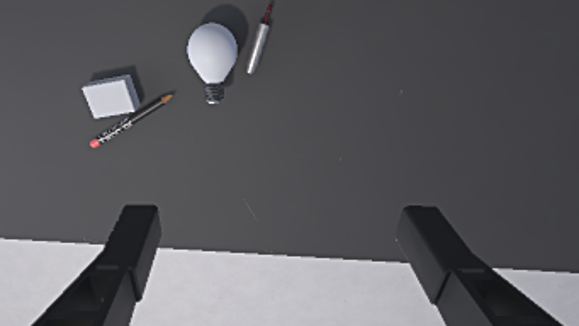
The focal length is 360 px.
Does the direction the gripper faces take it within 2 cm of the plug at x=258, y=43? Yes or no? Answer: Yes.
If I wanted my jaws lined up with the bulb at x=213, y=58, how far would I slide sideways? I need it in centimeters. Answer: It's 3.4 cm left.
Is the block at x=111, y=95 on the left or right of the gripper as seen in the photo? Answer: Going by the photo, left.
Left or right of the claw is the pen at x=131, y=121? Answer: Left.
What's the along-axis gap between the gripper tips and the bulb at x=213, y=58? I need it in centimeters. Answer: Something like 19.7 cm.
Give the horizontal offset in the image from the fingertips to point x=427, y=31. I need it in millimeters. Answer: It comes to 135 mm right.
